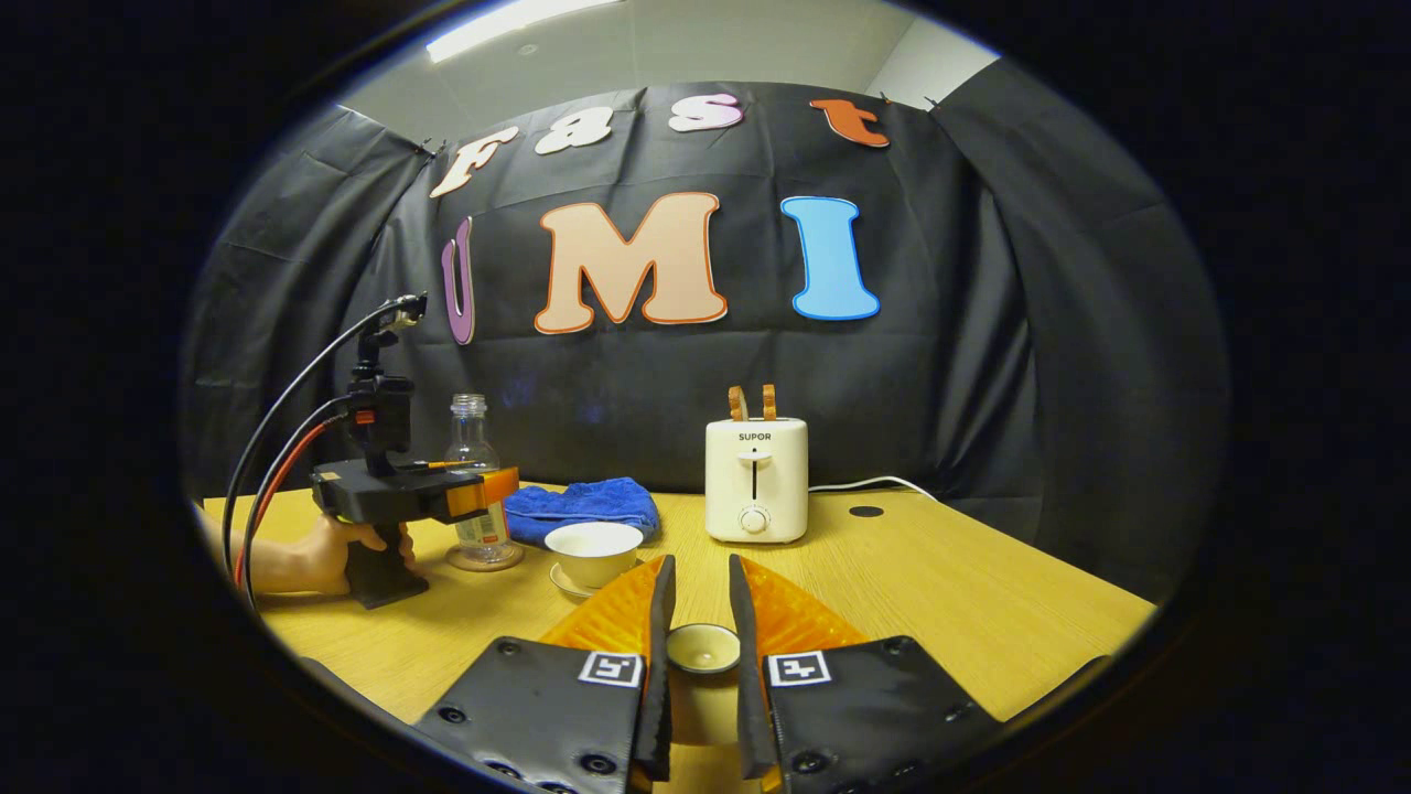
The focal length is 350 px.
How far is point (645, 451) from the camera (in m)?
0.69
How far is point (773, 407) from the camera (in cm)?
49.5
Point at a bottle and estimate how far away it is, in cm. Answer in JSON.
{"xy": [482, 533], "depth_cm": 30.1}
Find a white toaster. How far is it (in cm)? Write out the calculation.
Position in the image: (756, 448)
Edge pixels: (704, 480), (807, 480)
Span in the image = 807 - 704 = 103 px
Actual span ≈ 12.7 cm
Distance from the camera = focal length · actual span / span in the image = 350 · 12.7 / 103 = 43.2 cm
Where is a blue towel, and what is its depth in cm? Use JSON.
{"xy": [614, 500], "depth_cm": 49.1}
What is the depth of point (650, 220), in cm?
62.4
